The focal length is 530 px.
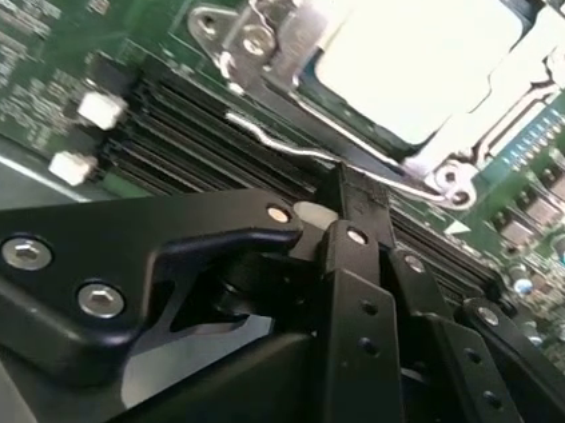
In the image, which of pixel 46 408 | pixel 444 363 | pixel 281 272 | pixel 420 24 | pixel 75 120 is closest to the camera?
pixel 46 408

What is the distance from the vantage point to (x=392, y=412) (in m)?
0.07

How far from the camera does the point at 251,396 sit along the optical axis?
74 mm

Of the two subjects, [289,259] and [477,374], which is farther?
[289,259]

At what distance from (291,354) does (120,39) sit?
0.338ft

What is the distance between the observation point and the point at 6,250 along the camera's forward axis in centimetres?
7.5

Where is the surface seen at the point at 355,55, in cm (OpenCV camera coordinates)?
(1.9, -4.1, 13.9)

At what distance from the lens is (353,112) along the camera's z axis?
0.15m

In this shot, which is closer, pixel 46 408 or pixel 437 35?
pixel 46 408

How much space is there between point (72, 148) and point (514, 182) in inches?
5.31

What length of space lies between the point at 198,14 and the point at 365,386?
10.7cm

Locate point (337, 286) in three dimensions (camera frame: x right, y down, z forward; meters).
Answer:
(0.010, 0.014, 0.097)

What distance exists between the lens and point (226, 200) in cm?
11.2

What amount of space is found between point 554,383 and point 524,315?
4.26 inches

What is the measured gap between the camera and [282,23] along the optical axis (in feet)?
0.45

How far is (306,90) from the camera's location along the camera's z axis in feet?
0.49

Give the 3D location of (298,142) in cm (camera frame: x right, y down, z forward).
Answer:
(0.5, -2.1, 16.2)

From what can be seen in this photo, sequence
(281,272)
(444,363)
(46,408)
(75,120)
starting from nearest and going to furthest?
(46,408)
(444,363)
(281,272)
(75,120)

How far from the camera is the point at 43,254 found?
0.08m

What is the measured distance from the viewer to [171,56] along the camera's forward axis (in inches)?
5.85

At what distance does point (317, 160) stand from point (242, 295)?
66mm

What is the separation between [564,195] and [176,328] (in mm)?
128

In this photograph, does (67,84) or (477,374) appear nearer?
(477,374)
